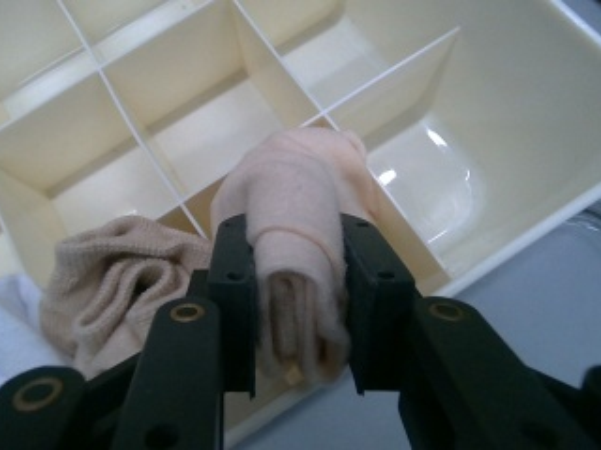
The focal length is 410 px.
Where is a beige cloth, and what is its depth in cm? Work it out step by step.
Pixel: (126, 265)
Opposite edges: (58, 347), (158, 223)
Span in the image = √((158 − 58)² + (347 − 223)²) = 159 px
True span ≈ 4.6 cm
Distance from the camera = focal length × true span ÷ span in the image = 410 × 4.6 ÷ 159 = 11.9 cm
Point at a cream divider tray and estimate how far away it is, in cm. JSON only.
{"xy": [53, 117], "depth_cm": 15.6}
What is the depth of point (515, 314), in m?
0.162
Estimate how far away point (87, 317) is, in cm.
10.5
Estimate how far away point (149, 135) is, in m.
0.188
